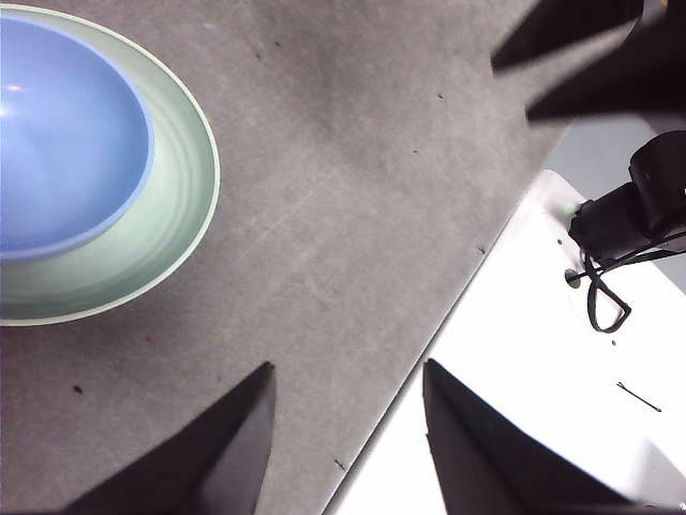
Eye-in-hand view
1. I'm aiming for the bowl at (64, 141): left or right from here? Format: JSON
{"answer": "left"}
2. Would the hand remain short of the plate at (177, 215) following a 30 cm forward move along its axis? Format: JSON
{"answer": false}
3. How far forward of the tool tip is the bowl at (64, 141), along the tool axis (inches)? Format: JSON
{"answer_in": 7.6}
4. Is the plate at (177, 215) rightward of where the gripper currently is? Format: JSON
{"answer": false}
